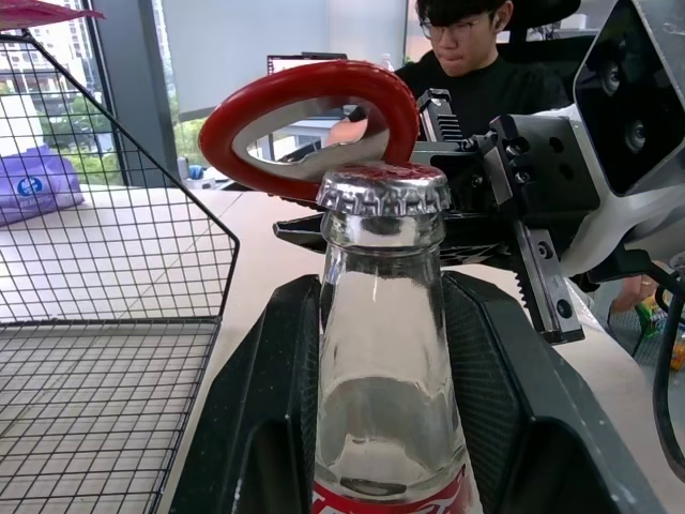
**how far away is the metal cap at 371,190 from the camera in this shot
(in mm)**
75 mm from the camera.

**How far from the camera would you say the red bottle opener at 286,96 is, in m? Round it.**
That's 0.08 m.

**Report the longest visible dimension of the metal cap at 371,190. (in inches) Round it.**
I'd say 1 in.

